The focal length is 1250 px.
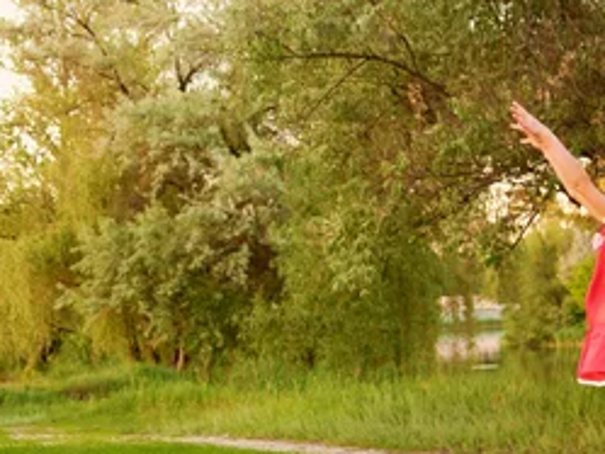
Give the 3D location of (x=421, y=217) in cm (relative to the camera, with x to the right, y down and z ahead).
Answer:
(151, -12, 1608)

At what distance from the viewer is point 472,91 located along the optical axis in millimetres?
14970

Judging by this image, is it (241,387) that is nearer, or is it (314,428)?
(314,428)

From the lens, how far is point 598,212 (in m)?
7.26

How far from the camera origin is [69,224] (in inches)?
1186

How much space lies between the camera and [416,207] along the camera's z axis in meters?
15.9

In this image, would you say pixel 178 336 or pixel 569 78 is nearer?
pixel 569 78

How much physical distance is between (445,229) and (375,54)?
2375 mm

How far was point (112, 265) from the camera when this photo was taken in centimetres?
2779

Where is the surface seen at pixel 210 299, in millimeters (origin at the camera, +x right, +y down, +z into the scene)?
(-2091, 1648, 28174)

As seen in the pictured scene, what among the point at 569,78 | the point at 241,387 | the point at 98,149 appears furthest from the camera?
the point at 98,149

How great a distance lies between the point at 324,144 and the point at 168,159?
38.1 feet

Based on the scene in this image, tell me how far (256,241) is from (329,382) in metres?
6.46

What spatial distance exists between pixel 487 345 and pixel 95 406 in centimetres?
2513

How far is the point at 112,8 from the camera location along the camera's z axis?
2990 cm

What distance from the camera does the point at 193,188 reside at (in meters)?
28.8

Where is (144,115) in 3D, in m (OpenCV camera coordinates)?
(-3.48, -2.45, 27.54)

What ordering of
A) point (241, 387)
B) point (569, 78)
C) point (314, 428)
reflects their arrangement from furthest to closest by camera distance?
point (241, 387), point (314, 428), point (569, 78)

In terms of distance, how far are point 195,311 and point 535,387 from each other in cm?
1201

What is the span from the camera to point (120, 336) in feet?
97.7

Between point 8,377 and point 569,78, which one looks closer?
point 569,78

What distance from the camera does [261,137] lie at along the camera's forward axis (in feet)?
92.8

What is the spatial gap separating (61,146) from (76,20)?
10.0 ft
